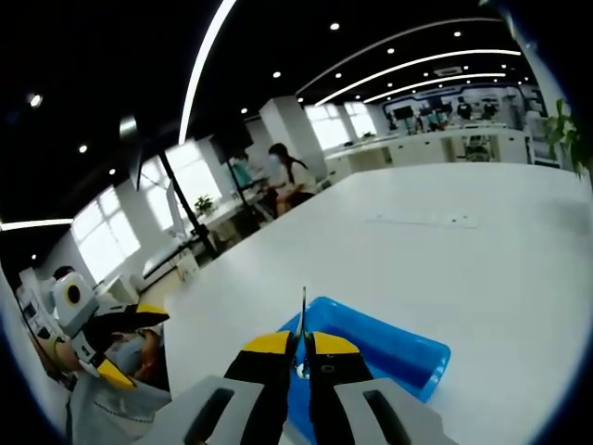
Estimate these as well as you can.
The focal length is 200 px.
Comparing the surface at [399, 286] with the surface at [361, 273], the object at greater depth is the surface at [361, 273].
Of the surface at [304, 178] and the surface at [421, 209], the camera is farther from the surface at [304, 178].
Relative to the camera, the surface at [181, 294] sits at a depth of 53 cm.
Of the two, the surface at [281, 313] and the surface at [431, 296], the one nearest the camera is the surface at [431, 296].
The direct distance between the surface at [421, 209] and the surface at [399, 286] works out to 27 cm.
